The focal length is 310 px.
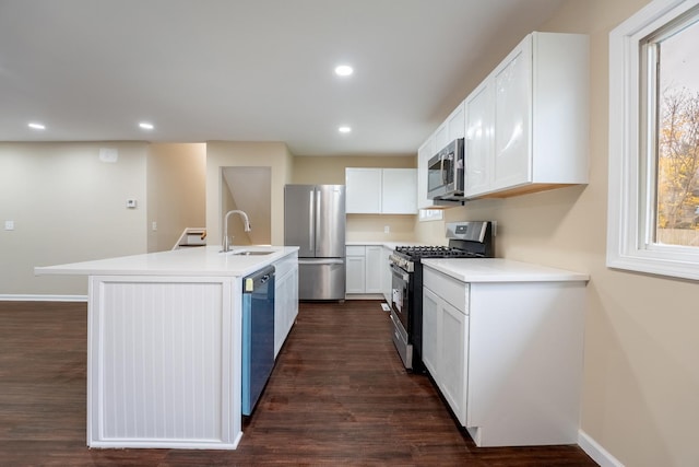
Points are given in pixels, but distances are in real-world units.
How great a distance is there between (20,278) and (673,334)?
684cm

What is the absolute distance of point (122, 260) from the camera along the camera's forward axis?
5.96ft

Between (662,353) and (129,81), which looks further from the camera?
(129,81)

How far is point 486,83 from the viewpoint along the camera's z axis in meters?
1.94

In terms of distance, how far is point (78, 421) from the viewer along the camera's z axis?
178 centimetres

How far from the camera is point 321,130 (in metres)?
3.88

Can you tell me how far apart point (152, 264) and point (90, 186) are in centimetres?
397

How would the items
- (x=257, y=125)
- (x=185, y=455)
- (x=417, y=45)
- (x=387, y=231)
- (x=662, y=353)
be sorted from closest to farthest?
(x=662, y=353), (x=185, y=455), (x=417, y=45), (x=257, y=125), (x=387, y=231)

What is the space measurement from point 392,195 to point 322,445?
3.82 m

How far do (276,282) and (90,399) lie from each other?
124 centimetres

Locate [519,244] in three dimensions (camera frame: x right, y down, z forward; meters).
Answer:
(1.17, 0.08, 2.11)

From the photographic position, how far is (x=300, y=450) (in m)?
1.54

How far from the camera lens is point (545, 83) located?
4.98 feet

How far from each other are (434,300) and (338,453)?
3.38 feet

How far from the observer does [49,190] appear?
4469 mm

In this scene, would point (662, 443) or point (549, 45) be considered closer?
point (662, 443)

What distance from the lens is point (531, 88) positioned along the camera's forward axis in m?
1.52

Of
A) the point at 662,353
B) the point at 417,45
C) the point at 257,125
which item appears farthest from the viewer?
the point at 257,125

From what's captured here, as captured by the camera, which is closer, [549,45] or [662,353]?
[662,353]

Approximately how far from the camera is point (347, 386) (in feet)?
7.09

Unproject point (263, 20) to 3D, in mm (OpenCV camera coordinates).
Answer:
(-512, -1272, 1830)

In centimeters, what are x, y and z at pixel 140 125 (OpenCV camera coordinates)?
(-256, -132, 374)

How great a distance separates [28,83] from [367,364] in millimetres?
3782
